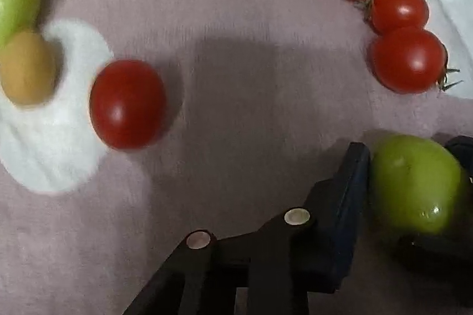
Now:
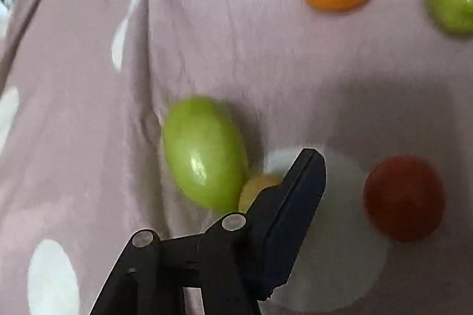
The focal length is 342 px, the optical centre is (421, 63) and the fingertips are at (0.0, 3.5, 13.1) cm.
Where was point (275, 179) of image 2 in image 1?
[44, 44]
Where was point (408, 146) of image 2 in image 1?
[163, 61]
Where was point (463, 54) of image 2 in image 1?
out of view
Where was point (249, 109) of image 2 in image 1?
out of view
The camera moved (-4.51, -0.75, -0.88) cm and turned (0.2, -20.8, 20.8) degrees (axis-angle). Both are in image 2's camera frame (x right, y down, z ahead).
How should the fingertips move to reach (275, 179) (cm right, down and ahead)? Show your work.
Match in image 1: (44, 44)
Lens distortion: too large to triangulate
Estimated depth ~ 11.1 cm
Right of the camera ~ -5.3 cm
Down from the camera ~ 4.2 cm
From the fingertips = (right, down, depth) - fingertips = (-5.3, 4.2, 11.1) - (0.0, 3.5, 13.1) = (-5.3, 0.7, -2.0) cm
Between the fingers? no
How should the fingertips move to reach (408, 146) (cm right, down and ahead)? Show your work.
Match in image 1: (163, 61)
Lens distortion: too large to triangulate
Estimated depth ~ 14.1 cm
Right of the camera = (x - centre x) * depth / focal length = (408 - 421) * 14.1 / 342 = -0.5 cm
Down from the camera = (y - centre y) * depth / focal length = (146 - 63) * 14.1 / 342 = 3.4 cm
From the fingertips = (right, down, depth) - fingertips = (-0.5, 3.4, 14.1) - (0.0, 3.5, 13.1) = (-0.5, -0.1, 1.0) cm
Between the fingers? maybe
